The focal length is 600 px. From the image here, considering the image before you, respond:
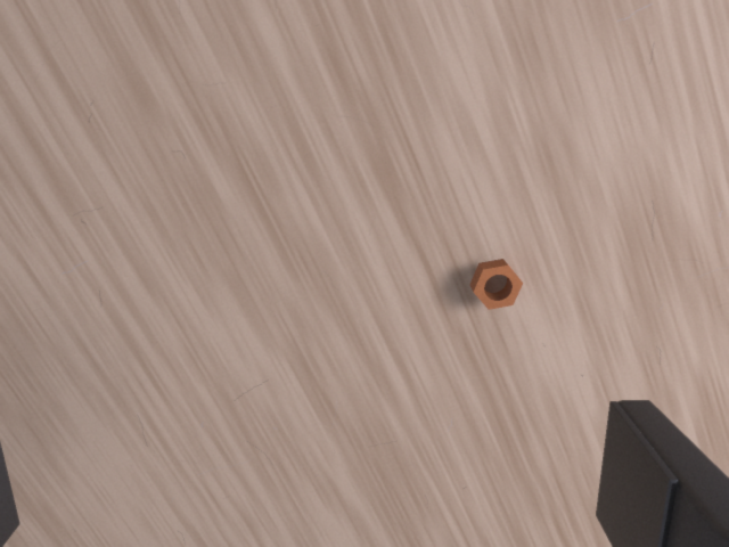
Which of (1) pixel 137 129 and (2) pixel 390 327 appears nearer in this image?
(1) pixel 137 129

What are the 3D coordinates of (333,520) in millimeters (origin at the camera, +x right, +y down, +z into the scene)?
(-11, 87, 211)

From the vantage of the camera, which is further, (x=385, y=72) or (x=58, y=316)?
(x=58, y=316)

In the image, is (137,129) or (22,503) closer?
(137,129)

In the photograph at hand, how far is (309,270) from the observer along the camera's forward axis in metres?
0.182

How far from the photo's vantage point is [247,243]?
179 mm

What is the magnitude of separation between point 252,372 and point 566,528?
125 millimetres

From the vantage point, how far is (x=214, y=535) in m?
0.213

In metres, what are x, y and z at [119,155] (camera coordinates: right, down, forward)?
(-0.069, -0.033, 0.170)

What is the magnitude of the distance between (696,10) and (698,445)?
137 mm

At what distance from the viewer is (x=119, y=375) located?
0.631 feet

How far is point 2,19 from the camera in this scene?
0.159m

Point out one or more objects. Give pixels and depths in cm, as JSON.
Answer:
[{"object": "nut", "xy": [501, 295], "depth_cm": 18.1}]

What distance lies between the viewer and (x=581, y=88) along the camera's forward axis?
0.166 metres

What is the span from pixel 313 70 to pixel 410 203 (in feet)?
0.150

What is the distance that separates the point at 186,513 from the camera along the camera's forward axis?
210 mm

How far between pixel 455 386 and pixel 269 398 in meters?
0.060

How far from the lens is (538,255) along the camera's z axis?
0.181 m
